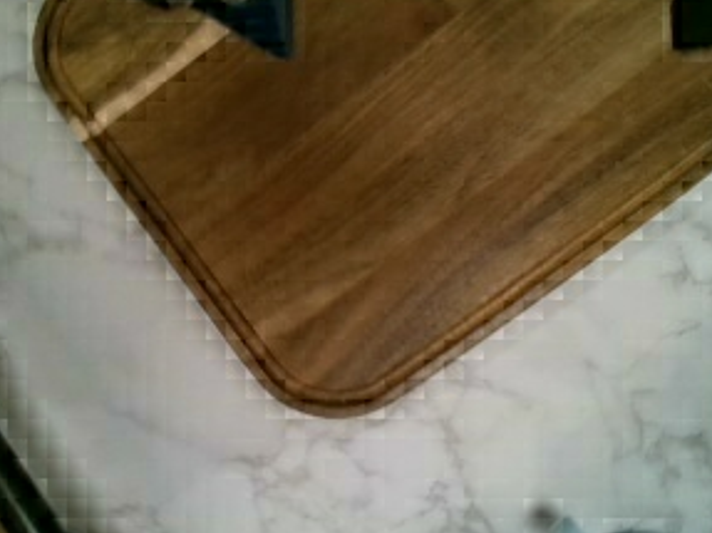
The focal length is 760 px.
What is the Euclidean distance between the spot at pixel (244, 276) and the cutting board located at (435, 197), in inches? No need to be exact. Digits only.

4

Q: distance between the spot at pixel (174, 202) and the spot at pixel (95, 18), in inches? No need to be exact. Digits only.

5

What's the distance from my viewpoint to the cutting board located at (435, 197), in inches? No need to be exact. Digits only.

16

Depth to the spot at pixel (244, 276), please. Measure in inches. No need to be exact. Digits only.

17

